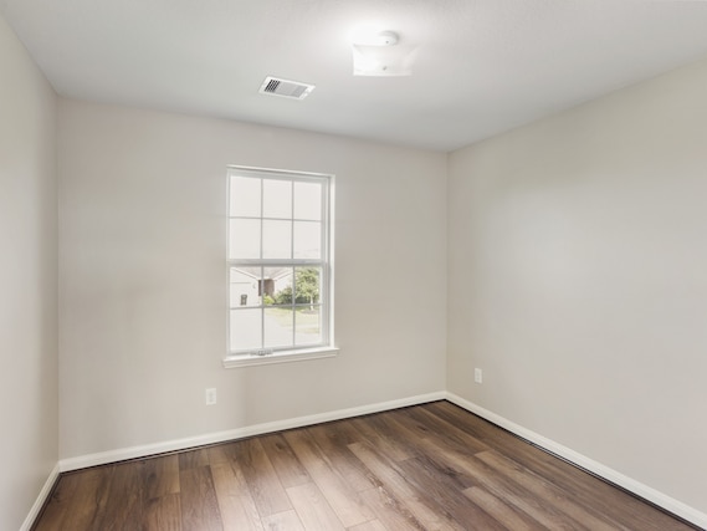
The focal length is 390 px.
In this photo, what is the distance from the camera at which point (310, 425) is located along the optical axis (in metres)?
3.23

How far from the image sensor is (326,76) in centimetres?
226

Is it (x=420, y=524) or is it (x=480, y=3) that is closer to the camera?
(x=480, y=3)

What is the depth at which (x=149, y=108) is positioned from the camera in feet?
8.89

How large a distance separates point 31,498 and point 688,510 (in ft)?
11.3

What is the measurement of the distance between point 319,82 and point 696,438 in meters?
2.85

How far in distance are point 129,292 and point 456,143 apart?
292 centimetres

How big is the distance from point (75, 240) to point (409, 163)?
2721 millimetres

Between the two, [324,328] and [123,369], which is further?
[324,328]

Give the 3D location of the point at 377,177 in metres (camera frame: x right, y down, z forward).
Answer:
(0.21, -0.80, 3.53)

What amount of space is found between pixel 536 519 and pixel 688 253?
1638 millimetres

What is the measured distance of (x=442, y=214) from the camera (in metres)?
3.86

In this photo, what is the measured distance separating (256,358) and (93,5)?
230cm

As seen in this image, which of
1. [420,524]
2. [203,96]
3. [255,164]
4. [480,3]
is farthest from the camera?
[255,164]

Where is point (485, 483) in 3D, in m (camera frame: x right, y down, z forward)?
(0.82, 1.35, 2.43)

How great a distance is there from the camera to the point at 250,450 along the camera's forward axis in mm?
2812

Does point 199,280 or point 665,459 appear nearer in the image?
point 665,459

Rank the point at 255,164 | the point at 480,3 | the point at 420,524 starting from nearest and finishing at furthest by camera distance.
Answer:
the point at 480,3, the point at 420,524, the point at 255,164

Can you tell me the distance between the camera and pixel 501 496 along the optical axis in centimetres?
228

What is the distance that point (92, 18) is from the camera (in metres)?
1.71

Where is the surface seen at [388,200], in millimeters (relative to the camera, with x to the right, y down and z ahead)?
(321, -595, 3588)

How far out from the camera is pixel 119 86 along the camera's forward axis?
7.74ft

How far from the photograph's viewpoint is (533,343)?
297 centimetres
